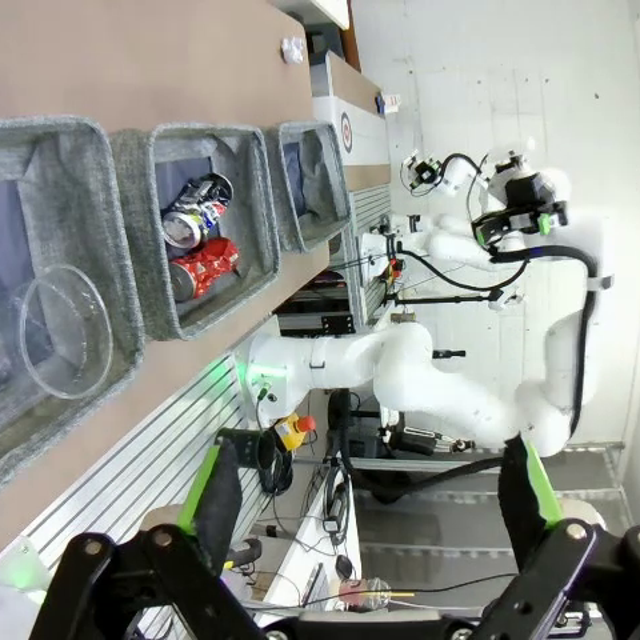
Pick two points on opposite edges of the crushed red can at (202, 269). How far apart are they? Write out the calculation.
Real size ≈ 4.4 cm
Edges: (193, 253), (211, 284)
Apparent size = sqrt((211 - 193)^2 + (284 - 253)^2) = 36 px
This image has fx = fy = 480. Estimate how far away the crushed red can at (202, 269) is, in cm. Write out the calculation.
Depth = focal length * real size / apparent size = 480 * 4.4 / 36 = 58.7 cm
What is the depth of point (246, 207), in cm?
68.2
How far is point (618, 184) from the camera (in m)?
3.270
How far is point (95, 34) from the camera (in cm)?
40.2
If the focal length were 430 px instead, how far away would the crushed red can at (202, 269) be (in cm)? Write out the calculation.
Depth = focal length * real size / apparent size = 430 * 4.4 / 36 = 52.6 cm
